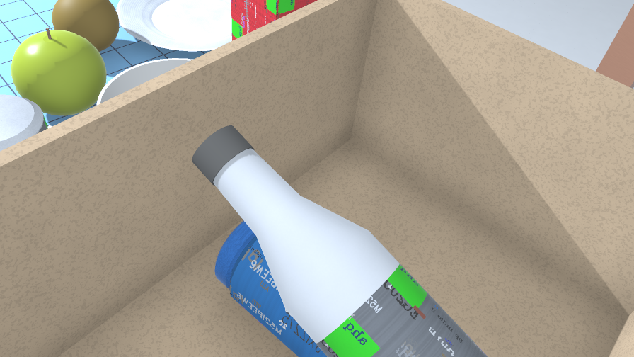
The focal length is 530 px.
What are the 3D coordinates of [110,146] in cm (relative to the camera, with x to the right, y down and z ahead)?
(-11.2, -1.7, 28.8)

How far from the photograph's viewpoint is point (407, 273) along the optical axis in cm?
27.2

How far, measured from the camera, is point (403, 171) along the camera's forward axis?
504 mm

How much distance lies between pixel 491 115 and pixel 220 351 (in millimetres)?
264

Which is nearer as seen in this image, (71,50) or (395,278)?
(395,278)

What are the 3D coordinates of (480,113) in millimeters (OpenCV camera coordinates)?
(127, -50, 415)

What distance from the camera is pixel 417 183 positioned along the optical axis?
0.499 m

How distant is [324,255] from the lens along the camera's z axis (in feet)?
0.840

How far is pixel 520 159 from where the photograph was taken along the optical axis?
1.349 feet

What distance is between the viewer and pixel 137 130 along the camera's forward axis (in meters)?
0.298

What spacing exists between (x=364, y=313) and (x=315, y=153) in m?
0.256

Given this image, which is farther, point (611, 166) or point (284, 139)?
point (284, 139)

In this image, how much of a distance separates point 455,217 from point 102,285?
11.57 inches

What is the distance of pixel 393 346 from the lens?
24.6 cm

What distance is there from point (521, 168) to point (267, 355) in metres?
0.238

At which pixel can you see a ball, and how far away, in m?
[88, 20], 0.547 m

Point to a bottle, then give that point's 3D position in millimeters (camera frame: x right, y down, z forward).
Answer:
(330, 265), at (6, 41, 253)

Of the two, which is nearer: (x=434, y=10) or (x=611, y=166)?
(x=611, y=166)

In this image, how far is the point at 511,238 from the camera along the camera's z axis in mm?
458
